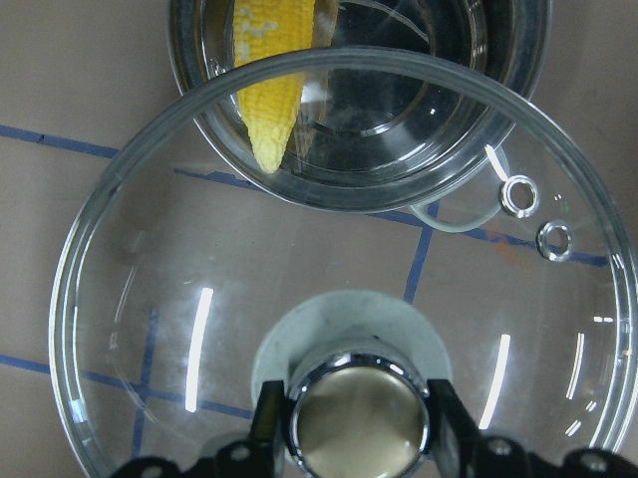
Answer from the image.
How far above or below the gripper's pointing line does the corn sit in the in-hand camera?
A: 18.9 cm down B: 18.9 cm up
B: 18.9 cm up
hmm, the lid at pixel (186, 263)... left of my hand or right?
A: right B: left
B: left
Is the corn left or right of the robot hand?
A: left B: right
A: left
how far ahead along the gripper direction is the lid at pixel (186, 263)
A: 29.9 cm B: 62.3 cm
A: 29.9 cm
